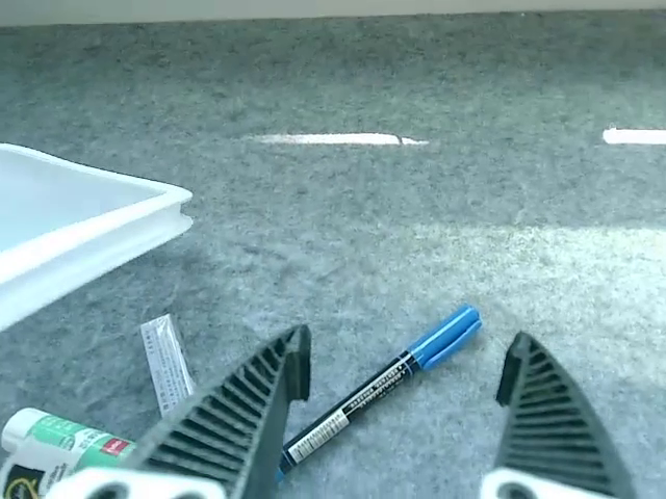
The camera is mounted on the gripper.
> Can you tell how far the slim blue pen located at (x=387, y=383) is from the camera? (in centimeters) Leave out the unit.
21.4
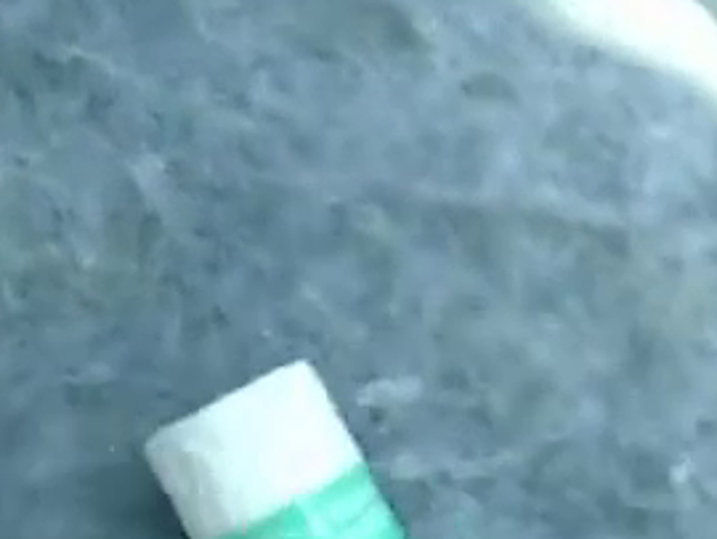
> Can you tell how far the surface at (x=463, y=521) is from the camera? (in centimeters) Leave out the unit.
12.5
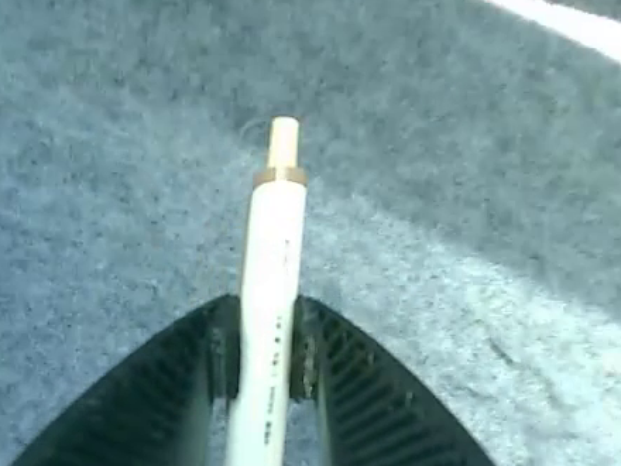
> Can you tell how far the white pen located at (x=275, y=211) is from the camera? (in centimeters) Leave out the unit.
12.0
